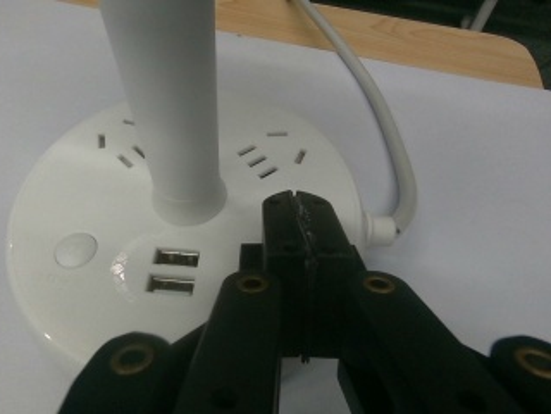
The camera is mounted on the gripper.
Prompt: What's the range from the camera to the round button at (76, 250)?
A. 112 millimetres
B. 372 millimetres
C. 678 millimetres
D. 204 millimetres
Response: A.

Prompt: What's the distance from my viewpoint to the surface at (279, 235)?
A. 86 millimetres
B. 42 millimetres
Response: A.

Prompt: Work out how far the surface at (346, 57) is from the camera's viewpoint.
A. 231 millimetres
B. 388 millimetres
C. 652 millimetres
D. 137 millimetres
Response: A.

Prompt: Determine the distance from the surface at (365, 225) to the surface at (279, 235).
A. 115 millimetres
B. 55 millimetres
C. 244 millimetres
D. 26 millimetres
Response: B.

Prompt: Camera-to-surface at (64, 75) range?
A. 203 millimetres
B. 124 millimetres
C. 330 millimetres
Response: A.

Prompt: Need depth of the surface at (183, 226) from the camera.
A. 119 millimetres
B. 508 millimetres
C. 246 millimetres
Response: A.

